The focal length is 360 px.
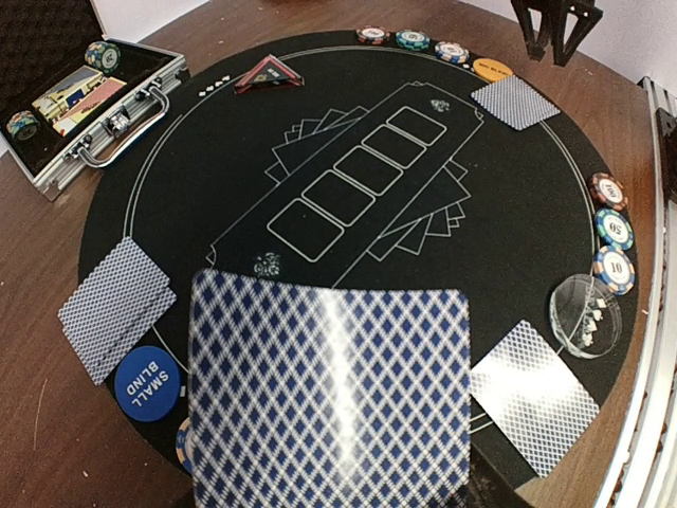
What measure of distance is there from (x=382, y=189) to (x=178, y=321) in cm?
17.0

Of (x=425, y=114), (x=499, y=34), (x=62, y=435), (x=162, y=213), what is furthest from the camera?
(x=499, y=34)

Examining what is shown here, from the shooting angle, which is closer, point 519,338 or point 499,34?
point 519,338

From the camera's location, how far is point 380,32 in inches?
14.38

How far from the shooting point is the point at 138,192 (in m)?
0.260

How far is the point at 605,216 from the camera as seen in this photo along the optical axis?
243 millimetres

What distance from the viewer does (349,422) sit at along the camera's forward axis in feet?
0.206

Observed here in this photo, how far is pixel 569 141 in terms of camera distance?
0.293 meters

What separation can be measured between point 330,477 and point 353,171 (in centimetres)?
23.4

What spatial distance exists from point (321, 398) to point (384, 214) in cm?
19.8

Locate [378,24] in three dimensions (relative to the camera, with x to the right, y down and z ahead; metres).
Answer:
(0.040, -0.315, 0.395)

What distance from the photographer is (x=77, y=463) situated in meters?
0.165

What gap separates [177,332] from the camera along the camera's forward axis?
207 mm

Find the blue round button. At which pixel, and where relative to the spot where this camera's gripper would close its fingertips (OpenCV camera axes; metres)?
(145, 383), offset (-0.126, 0.021, 0.094)

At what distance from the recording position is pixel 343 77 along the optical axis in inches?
12.84

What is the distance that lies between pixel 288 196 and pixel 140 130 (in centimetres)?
17.5

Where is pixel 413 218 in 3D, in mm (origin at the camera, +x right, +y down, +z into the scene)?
(46, -32, 246)

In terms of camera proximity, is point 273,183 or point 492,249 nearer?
point 492,249
